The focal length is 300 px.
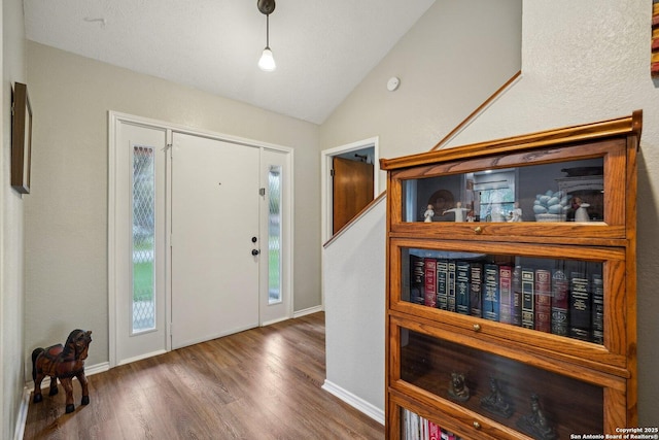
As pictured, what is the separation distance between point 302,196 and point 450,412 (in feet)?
9.52

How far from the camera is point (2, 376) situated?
3.98ft

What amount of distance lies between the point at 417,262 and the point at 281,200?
8.16 ft

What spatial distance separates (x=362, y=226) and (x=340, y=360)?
966mm

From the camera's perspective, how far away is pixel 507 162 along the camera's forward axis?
42.4 inches

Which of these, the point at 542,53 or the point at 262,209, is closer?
the point at 542,53

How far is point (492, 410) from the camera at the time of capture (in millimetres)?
1168

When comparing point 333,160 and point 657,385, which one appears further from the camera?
point 333,160

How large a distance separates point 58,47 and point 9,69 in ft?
3.80

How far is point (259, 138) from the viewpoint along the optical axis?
3.40 meters

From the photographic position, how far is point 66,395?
1.91m

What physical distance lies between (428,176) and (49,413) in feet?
8.89

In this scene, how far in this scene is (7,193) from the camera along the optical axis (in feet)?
4.33

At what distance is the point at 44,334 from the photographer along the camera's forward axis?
221 cm

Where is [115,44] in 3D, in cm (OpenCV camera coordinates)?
(-171, -140, 238)

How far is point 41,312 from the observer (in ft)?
7.18

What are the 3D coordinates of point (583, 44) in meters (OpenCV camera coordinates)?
(1.05, -0.73, 1.23)

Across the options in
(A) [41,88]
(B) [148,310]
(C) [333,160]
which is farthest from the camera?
(C) [333,160]

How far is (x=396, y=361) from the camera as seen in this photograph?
139 centimetres

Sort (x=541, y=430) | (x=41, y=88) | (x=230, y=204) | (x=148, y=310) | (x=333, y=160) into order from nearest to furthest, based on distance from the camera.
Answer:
1. (x=541, y=430)
2. (x=41, y=88)
3. (x=148, y=310)
4. (x=230, y=204)
5. (x=333, y=160)

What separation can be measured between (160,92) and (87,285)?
1779 millimetres

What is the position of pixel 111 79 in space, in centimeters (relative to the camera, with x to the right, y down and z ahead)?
(-182, -117, 248)
